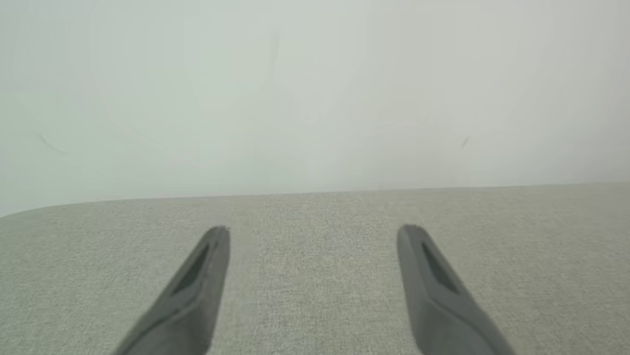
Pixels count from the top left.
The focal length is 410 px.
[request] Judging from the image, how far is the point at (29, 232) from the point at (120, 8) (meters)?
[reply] approx. 0.296m
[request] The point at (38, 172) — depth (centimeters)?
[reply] approx. 57.5cm
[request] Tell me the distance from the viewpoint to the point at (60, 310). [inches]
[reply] approx. 10.5in
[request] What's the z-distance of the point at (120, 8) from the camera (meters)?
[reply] approx. 0.519m
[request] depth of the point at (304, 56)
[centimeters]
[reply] approx. 56.2cm
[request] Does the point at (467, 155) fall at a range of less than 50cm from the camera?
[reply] no
